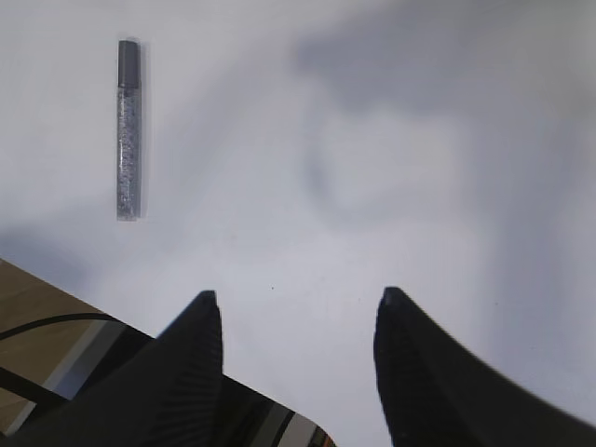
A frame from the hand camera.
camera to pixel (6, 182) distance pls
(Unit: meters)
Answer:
It's about 0.375 meters away.
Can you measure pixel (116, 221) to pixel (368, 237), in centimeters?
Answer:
Just about 19.7 centimeters.
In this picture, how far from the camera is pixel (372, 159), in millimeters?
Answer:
I'd estimate 319 millimeters.
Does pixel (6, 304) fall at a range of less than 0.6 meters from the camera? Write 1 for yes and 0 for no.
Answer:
0
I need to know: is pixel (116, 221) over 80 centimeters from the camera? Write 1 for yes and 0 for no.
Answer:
0
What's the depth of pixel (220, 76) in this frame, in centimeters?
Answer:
The depth is 33.1 centimeters.
